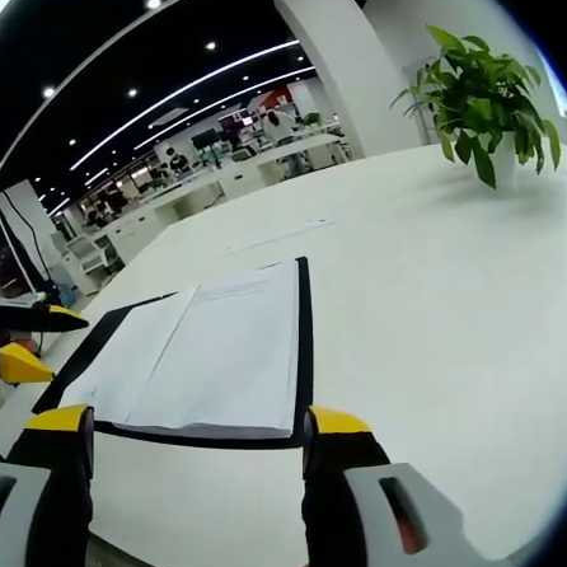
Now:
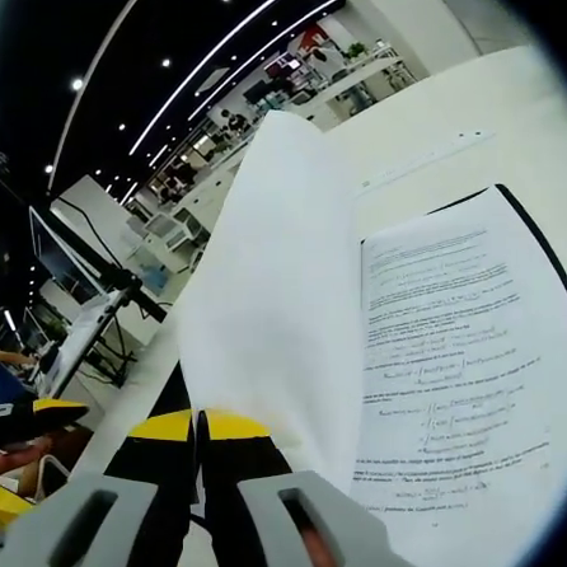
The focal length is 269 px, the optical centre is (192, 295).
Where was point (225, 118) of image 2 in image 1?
[168, 156]
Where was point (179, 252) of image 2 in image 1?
[93, 276]
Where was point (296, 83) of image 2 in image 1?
[243, 139]
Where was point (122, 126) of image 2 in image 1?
[73, 141]
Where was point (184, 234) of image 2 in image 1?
[100, 260]
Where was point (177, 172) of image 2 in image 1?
[109, 197]
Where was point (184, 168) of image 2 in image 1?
[117, 195]
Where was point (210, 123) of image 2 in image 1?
[153, 157]
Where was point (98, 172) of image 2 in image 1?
[37, 179]
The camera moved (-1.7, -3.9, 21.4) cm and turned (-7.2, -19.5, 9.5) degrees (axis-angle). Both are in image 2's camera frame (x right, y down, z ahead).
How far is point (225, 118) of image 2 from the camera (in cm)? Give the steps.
Match in image 1: (168, 156)
Lens distortion: too large to triangulate
Depth by eye ~ 475.0 cm
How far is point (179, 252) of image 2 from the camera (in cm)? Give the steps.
Match in image 1: (93, 276)
Lens distortion: small
With the camera's turn undone = (93, 276) rotated by (7.2, 19.5, -9.5) degrees = (183, 252)
Parallax in x = 183 - 179 = 4 px, too small to triangulate
Depth by eye ~ 348.9 cm
